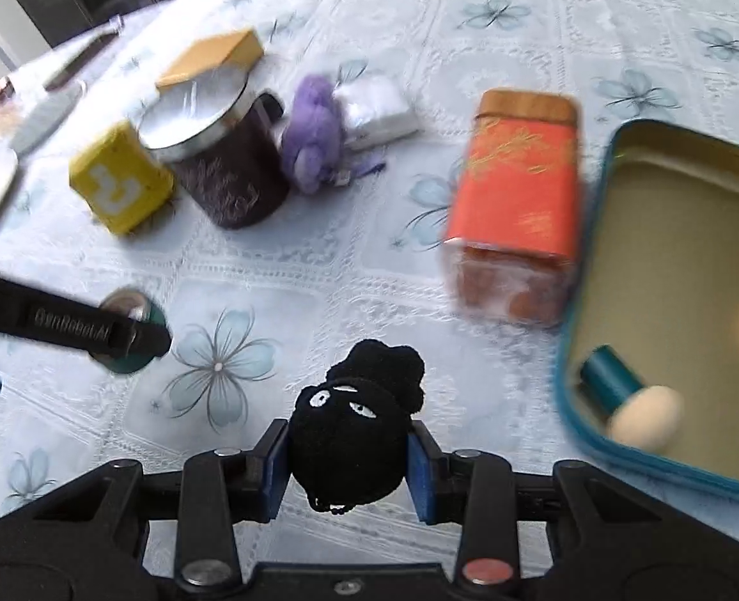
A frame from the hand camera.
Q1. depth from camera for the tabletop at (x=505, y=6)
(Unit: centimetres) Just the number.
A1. 42.6

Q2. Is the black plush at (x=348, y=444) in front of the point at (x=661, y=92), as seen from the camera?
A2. yes

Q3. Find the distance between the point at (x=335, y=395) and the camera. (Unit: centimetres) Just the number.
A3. 13.2

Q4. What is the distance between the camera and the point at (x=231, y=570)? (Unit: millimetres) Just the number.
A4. 55

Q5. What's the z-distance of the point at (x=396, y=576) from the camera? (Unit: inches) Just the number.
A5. 2.2

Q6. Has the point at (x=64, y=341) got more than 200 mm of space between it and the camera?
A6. no

